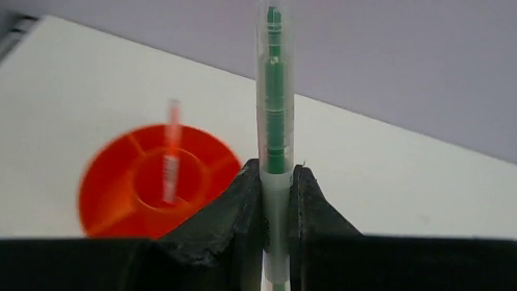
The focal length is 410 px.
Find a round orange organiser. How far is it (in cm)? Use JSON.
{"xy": [121, 203], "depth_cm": 35.5}
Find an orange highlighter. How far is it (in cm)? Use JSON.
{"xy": [172, 130], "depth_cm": 38.4}
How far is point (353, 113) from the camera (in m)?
0.62
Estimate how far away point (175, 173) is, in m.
0.37
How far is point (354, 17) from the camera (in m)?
0.49
